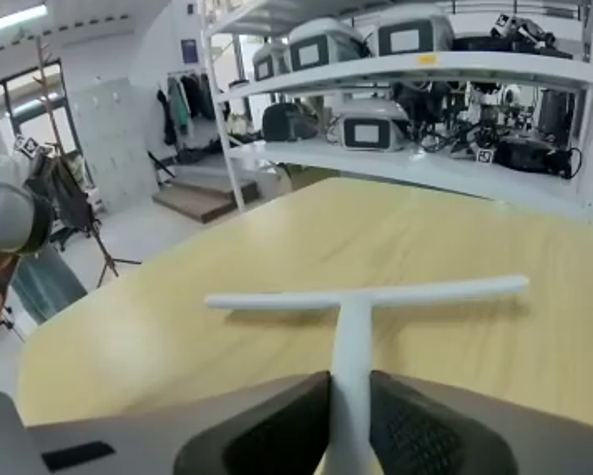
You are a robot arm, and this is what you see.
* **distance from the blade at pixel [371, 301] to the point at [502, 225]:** 9.2 in.
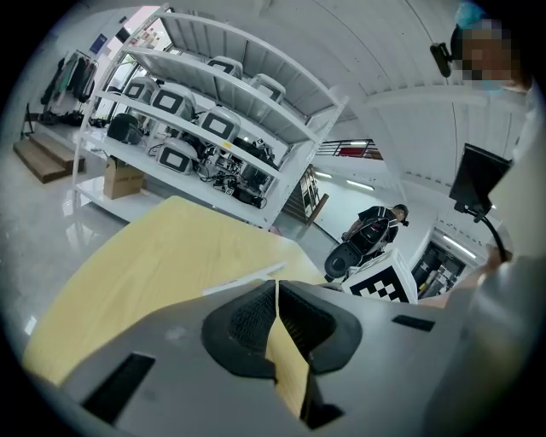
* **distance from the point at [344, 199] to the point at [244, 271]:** 199.0 in.
